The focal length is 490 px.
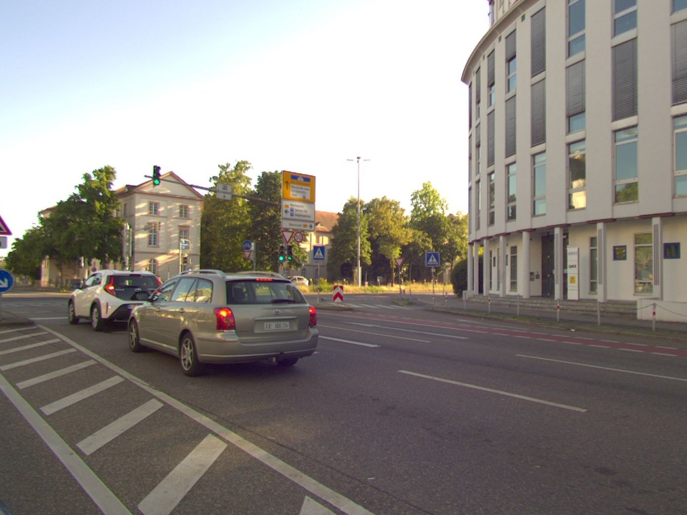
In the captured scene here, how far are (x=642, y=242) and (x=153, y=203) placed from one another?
61.6 metres

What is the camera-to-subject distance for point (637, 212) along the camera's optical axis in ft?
64.7

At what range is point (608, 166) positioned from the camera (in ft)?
68.2

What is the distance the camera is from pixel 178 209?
70.5 meters

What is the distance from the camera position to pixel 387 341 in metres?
11.3

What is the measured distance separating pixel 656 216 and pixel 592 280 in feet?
15.5

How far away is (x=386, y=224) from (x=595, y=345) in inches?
1775

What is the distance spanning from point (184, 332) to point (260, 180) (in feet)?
209

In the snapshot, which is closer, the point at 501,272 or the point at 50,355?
the point at 50,355

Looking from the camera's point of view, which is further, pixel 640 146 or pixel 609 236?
pixel 609 236

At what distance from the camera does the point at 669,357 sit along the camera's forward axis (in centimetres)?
942

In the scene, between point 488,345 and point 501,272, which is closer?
point 488,345

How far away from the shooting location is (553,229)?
26.0 meters

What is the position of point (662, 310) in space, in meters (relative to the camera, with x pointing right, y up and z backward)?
(11.86, -1.91, -17.48)

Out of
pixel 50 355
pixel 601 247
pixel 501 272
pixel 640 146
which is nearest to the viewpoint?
pixel 50 355

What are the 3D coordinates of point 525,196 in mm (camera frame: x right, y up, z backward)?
(9675, 3127, -25460)

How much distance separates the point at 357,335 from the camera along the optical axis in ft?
40.7

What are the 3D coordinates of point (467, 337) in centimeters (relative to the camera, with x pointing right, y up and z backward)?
(320, -201, -1245)

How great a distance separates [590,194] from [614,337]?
9822 millimetres

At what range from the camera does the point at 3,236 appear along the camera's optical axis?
46.0 ft

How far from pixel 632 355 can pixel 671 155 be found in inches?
505

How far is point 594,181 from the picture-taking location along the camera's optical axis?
21.4 meters

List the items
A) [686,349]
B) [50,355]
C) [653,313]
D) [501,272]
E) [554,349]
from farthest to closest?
[501,272]
[653,313]
[686,349]
[554,349]
[50,355]
